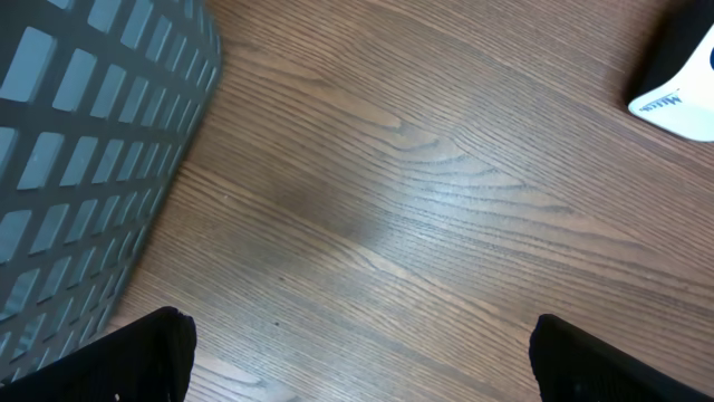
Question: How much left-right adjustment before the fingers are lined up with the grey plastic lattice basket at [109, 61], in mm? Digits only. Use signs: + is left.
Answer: 115

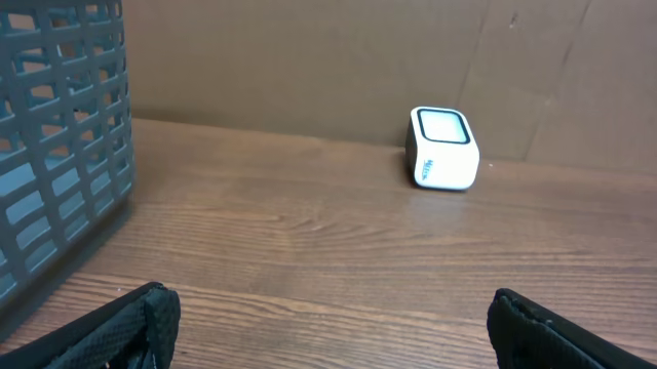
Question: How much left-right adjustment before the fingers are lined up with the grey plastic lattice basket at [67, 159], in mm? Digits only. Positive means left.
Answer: 206

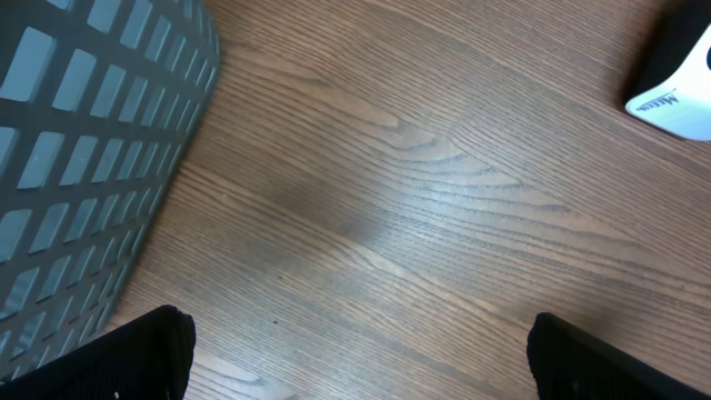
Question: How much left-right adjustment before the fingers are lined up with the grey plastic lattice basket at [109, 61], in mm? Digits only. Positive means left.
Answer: 115

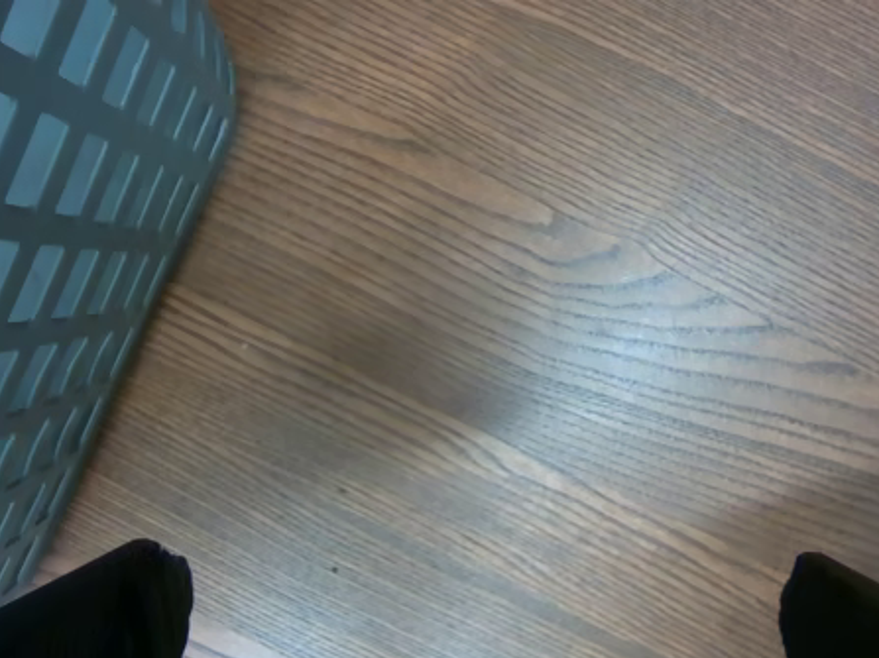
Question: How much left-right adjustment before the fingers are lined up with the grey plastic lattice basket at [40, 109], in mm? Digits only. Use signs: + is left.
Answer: 115

